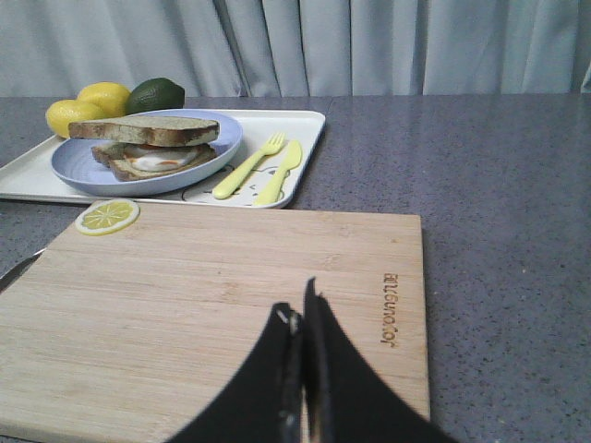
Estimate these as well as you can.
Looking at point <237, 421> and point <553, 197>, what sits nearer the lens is point <237, 421>.
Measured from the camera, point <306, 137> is 60.7 cm away.
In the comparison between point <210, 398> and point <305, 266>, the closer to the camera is point <210, 398>.
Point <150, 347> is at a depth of 30.4 cm.
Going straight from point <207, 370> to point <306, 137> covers 38.5 cm.
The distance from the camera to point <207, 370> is 28.5 cm.
